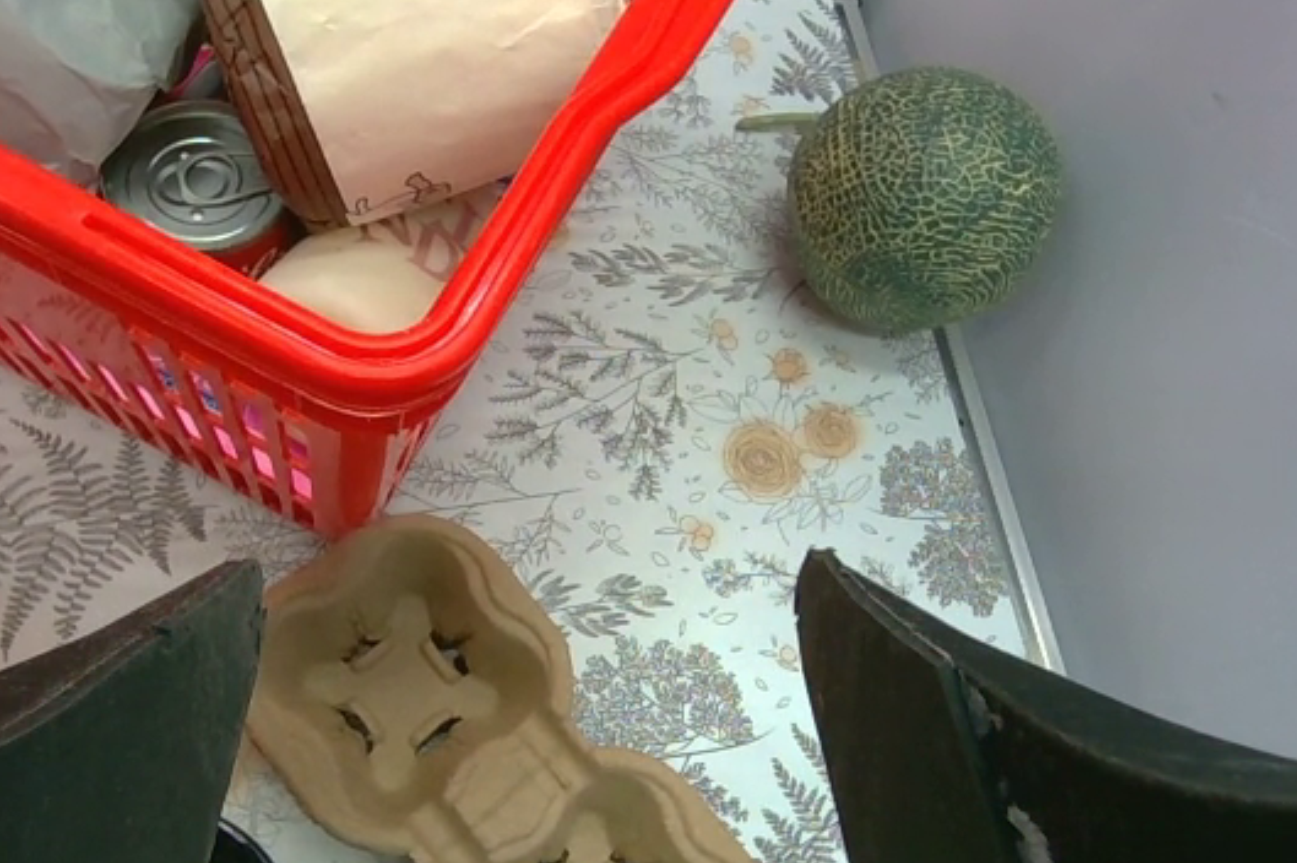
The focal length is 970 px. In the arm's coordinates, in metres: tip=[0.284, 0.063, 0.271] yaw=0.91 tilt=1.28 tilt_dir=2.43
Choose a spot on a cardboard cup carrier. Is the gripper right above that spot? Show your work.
Cardboard cup carrier: at (513, 807)
Where the gripper would land: (441, 748)
Error right in the picture: about 0.023 m
Error up in the picture: about -0.021 m
Picture right, in the arm's axes = (cos(yaw), sin(yaw)) = (cos(0.91), sin(0.91)) = (0.614, 0.790)
Picture up, in the arm's axes = (-sin(yaw), cos(yaw)) = (-0.790, 0.614)
Move = error right * picture right + error up * picture up = 0.023 * (0.614, 0.790) + (-0.021) * (-0.790, 0.614) = (0.031, 0.005) m
New position = tip + move = (0.284, 0.063) + (0.031, 0.005) = (0.315, 0.068) m
Length of the move = sqrt(0.031^2 + 0.005^2) = 0.031 m
Lined up (within 0.02 m)? 0.031 >= 0.02, so no
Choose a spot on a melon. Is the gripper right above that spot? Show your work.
Melon: at (923, 197)
Where the gripper would land: (441, 748)
Error right in the picture: about 0.188 m
Error up in the picture: about 0.219 m
Picture right, in the arm's axes = (cos(yaw), sin(yaw)) = (cos(0.91), sin(0.91)) = (0.614, 0.790)
Picture up, in the arm's axes = (-sin(yaw), cos(yaw)) = (-0.790, 0.614)
Move = error right * picture right + error up * picture up = 0.188 * (0.614, 0.790) + 0.219 * (-0.790, 0.614) = (-0.058, 0.283) m
New position = tip + move = (0.284, 0.063) + (-0.058, 0.283) = (0.226, 0.346) m
Length of the move = sqrt((-0.058)^2 + 0.283^2) = 0.289 m
Lined up (within 0.02 m)? 0.289 >= 0.02, so no
